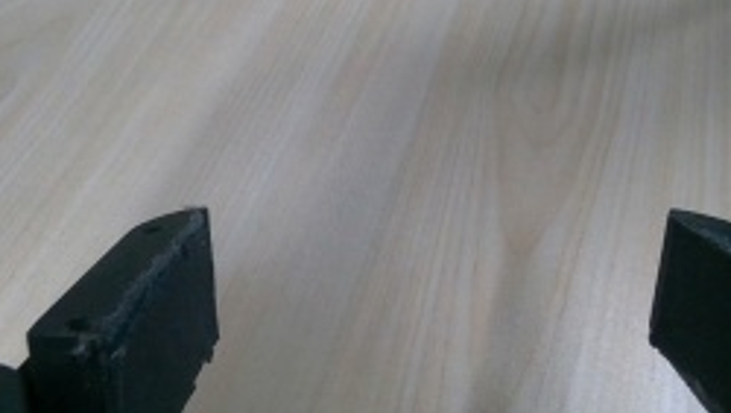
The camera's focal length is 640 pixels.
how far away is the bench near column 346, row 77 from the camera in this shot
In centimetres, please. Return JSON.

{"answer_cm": 20.0}

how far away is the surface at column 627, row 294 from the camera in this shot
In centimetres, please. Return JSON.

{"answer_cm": 15.5}

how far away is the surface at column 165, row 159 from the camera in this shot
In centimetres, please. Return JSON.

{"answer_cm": 18.1}

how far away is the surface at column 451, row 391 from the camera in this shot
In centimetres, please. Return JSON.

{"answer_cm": 14.2}

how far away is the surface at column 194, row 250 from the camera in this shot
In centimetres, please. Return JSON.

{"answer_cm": 9.2}

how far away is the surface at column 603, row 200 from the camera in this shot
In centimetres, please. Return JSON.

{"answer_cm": 17.1}

